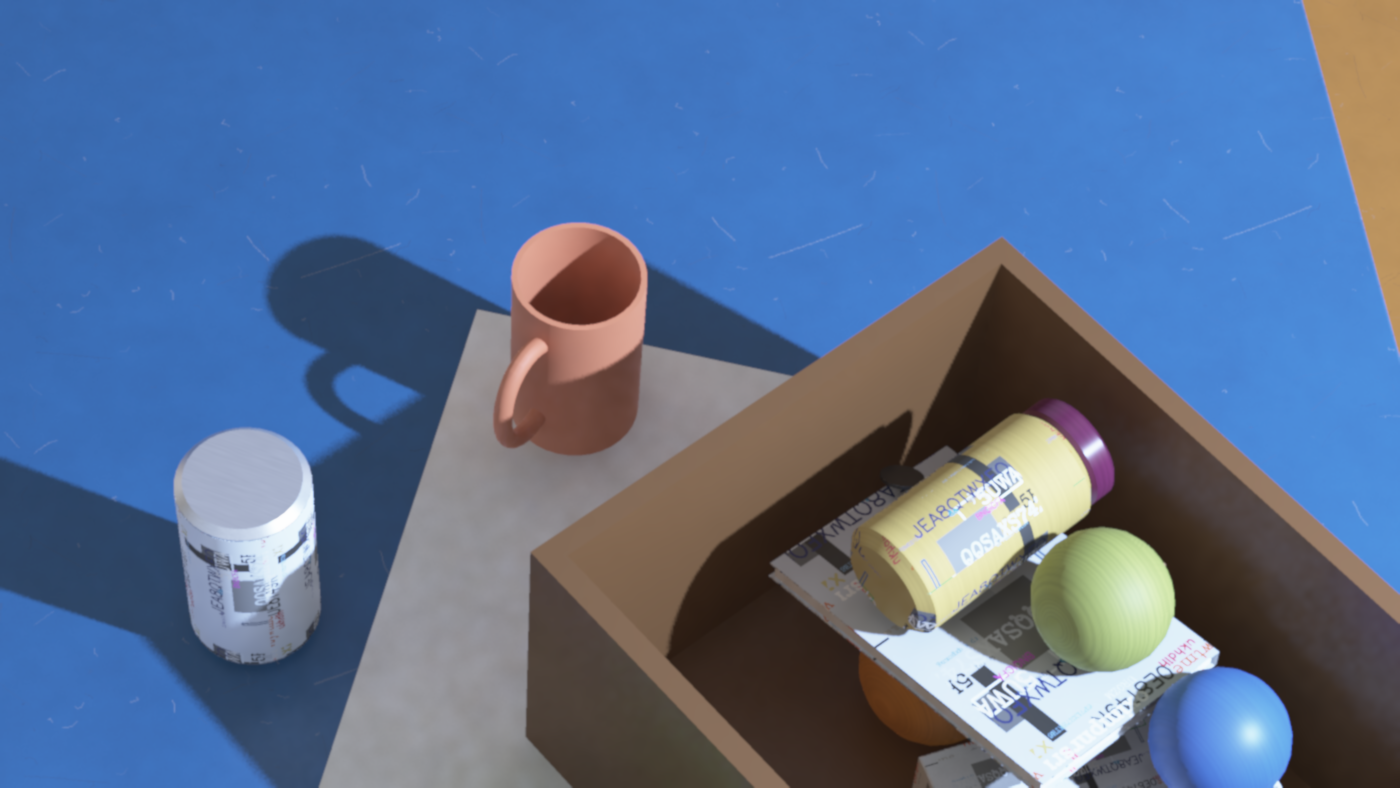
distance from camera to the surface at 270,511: 1.6 metres
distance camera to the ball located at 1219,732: 1.5 metres
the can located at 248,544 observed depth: 1.6 metres
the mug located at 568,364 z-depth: 1.7 metres
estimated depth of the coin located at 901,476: 1.6 metres
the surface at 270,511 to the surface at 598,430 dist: 0.2 metres
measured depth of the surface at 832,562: 1.6 metres
